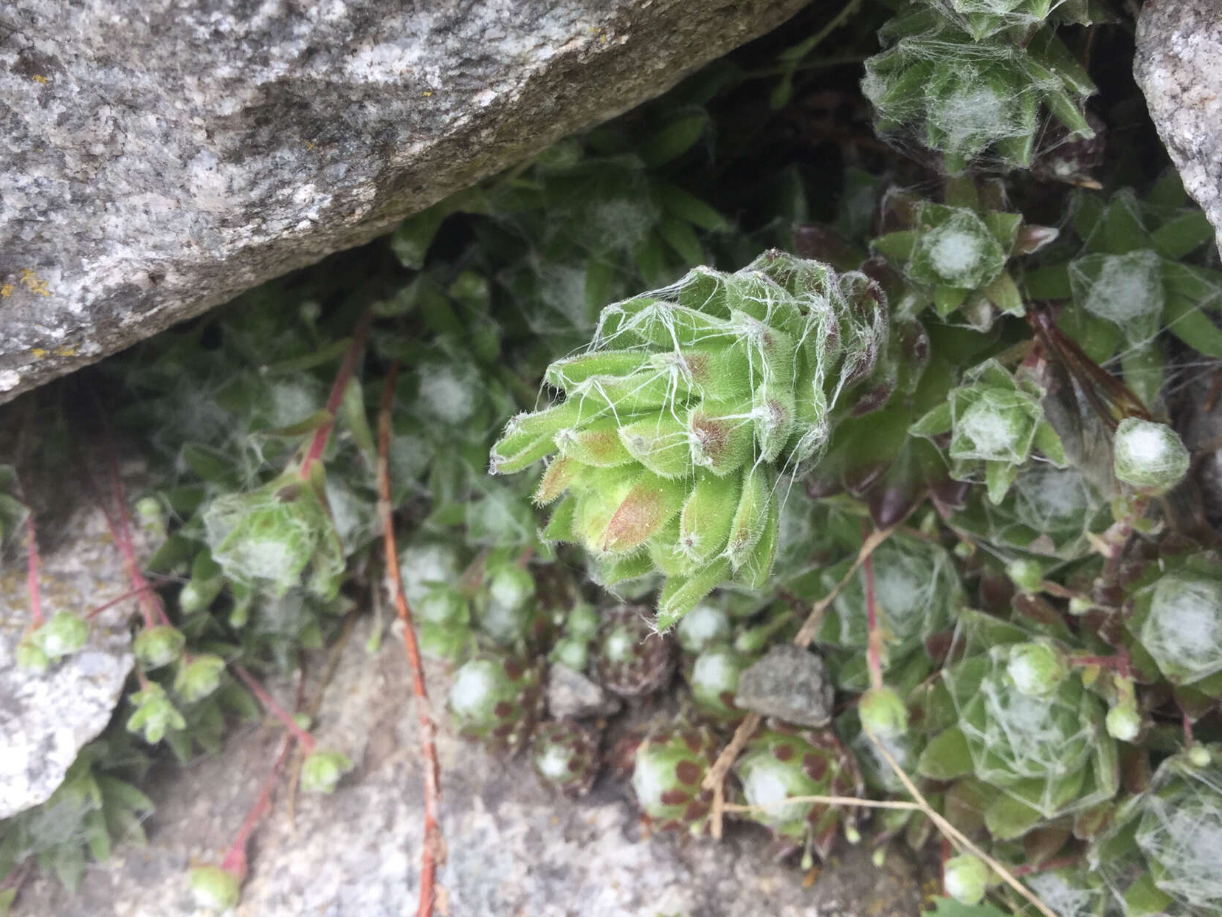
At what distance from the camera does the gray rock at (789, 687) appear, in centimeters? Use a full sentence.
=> The range from the camera to the gray rock at (789, 687) is 18.8 centimeters.
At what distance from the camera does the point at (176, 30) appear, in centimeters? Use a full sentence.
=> The range from the camera to the point at (176, 30) is 12.5 centimeters.
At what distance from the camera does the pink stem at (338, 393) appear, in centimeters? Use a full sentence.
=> The range from the camera to the pink stem at (338, 393) is 19.3 centimeters.
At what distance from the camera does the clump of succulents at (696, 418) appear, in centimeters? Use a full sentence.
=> The range from the camera to the clump of succulents at (696, 418) is 13.5 centimeters.
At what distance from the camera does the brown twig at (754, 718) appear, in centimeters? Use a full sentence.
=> The range from the camera to the brown twig at (754, 718) is 19.3 centimeters.
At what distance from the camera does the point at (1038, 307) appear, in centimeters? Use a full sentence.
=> The range from the camera to the point at (1038, 307) is 17.2 centimeters.
